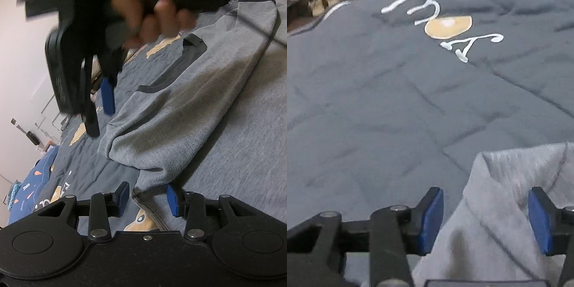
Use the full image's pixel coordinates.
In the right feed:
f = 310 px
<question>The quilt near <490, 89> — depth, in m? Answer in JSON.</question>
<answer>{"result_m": 0.315}</answer>
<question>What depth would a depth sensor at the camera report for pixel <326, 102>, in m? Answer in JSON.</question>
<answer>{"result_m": 0.372}</answer>
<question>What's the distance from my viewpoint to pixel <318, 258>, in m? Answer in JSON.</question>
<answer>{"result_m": 0.070}</answer>
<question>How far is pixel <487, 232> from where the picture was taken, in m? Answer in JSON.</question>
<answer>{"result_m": 0.181}</answer>
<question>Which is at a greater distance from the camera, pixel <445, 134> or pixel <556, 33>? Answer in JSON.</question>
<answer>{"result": "pixel <556, 33>"}</answer>
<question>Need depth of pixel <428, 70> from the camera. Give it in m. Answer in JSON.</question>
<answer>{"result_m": 0.359}</answer>
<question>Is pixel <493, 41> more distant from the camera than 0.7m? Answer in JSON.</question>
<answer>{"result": false}</answer>
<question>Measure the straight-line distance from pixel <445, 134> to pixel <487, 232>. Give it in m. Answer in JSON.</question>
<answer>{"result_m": 0.126}</answer>
